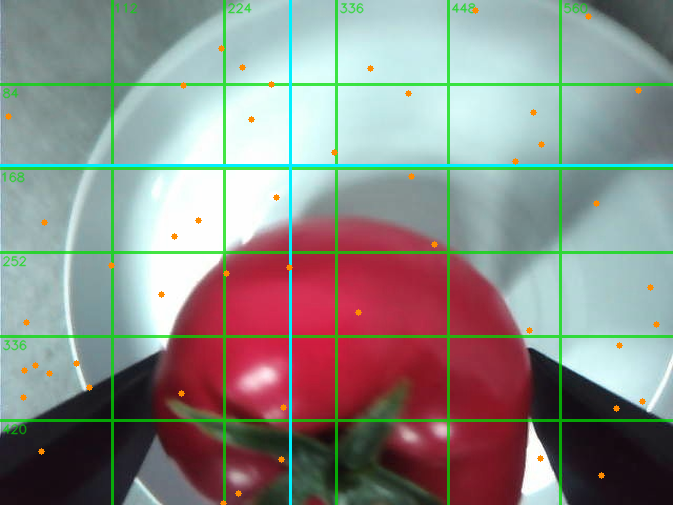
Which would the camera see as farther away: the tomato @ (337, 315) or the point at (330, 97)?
point at (330, 97)
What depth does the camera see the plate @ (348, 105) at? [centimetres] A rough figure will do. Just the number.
13
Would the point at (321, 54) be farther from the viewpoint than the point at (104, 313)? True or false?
False.
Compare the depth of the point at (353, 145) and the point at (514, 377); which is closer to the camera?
point at (514, 377)
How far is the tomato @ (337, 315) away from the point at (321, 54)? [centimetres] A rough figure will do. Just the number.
7
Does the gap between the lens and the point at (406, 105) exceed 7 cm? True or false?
True.
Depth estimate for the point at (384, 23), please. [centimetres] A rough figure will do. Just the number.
12
